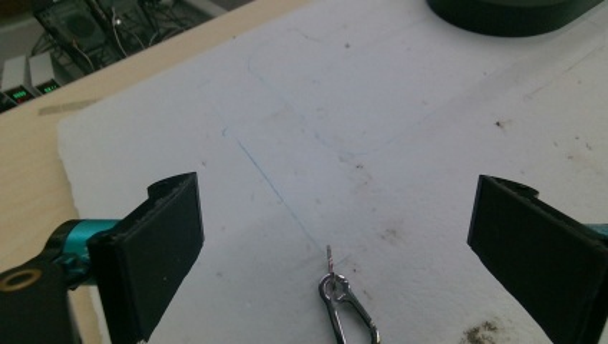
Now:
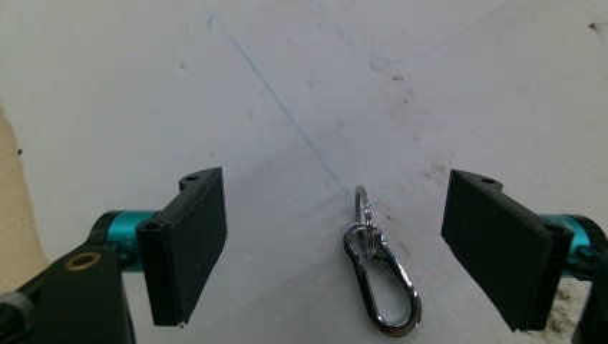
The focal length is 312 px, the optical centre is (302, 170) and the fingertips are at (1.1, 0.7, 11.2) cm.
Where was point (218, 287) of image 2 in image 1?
[225, 329]
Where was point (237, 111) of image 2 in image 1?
[242, 195]
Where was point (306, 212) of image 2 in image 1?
[292, 269]
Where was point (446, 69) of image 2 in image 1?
[395, 158]
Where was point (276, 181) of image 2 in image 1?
[270, 246]
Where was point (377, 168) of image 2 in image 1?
[345, 233]
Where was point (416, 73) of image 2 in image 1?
[373, 162]
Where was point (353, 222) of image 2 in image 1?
[326, 273]
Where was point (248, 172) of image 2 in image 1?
[249, 239]
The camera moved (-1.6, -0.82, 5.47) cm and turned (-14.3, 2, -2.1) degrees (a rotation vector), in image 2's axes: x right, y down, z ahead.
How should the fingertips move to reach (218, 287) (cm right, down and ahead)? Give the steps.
Match in image 1: (225, 329)
Lens distortion: small
Without the rotation = (225, 329) rotated by (14.3, -2, 2.1) degrees = (216, 239)
Parallax in y = 239 - 287 = -48 px
Pixels from centre = 239 - 170 = 69 px
Depth = (focal length * move down - pixels from centre * move ahead) / parallax = (312 * (-0.82) - 69 * 5.47) / (-48) = (-255.84 - 377.43) / (-48) = -633.27 / (-48) = 13.2 cm
Right of the camera = (x - centre x) * depth / focal length = (218 - 302) * 13.2 / 312 = -3.6 cm
Down from the camera = (y - centre y) * depth / focal length = (287 - 170) * 13.2 / 312 = 4.9 cm
Offset = (right, down, depth) - fingertips = (-3.6, 4.9, 13.2) - (1.1, 0.7, 11.2) = (-4.7, 4.2, 2.0) cm
Between the fingers? no
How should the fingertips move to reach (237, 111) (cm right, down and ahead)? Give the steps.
Match in image 1: (242, 195)
Lens distortion: small
Without the rotation = (242, 195) rotated by (14.3, -2, 2.1) degrees = (230, 114)
Parallax in x = 230 - 237 = -7 px, too small to triangulate
Depth by eye ~ 16.2 cm
Right of the camera = (x - centre x) * depth / focal length = (237 - 302) * 16.2 / 312 = -3.4 cm
Down from the camera = (y - centre y) * depth / focal length = (111 - 170) * 16.2 / 312 = -3.1 cm
Offset = (right, down, depth) - fingertips = (-3.4, -3.1, 16.2) - (1.1, 0.7, 11.2) = (-4.5, -3.8, 5.0) cm
Between the fingers? no
